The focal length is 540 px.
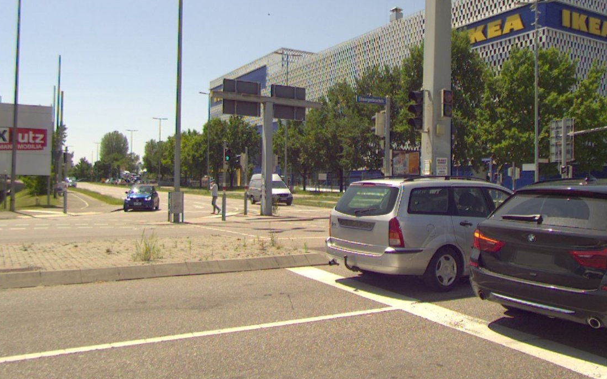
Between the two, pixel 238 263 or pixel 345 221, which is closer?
pixel 345 221

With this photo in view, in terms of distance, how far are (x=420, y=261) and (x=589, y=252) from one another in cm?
283

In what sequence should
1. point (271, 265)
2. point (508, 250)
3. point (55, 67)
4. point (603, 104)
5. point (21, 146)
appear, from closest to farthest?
point (508, 250)
point (271, 265)
point (21, 146)
point (55, 67)
point (603, 104)

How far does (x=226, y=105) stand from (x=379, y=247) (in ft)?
72.5

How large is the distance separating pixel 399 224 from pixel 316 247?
3.92 feet

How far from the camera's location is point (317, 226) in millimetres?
7367

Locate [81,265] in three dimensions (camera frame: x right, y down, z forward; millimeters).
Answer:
(-3086, 1017, 7565)

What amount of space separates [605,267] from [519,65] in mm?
51751

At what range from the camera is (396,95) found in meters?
66.9

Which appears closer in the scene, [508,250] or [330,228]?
[508,250]

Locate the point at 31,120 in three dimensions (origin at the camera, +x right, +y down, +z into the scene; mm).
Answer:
(-16970, -4167, 33651)

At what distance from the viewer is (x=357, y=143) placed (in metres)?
71.5

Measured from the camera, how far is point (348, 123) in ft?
237

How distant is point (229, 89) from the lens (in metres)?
27.3

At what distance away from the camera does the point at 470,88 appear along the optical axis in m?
61.0

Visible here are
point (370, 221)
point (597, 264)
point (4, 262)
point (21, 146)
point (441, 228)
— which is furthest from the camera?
point (21, 146)

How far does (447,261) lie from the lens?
17.4 ft

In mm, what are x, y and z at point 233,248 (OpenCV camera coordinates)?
(-1213, 978, 9408)

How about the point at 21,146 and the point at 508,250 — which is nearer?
the point at 508,250

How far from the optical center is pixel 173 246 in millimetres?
9640

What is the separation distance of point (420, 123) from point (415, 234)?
4984 mm

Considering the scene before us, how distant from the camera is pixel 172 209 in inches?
911

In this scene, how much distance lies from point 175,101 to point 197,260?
52.3 ft
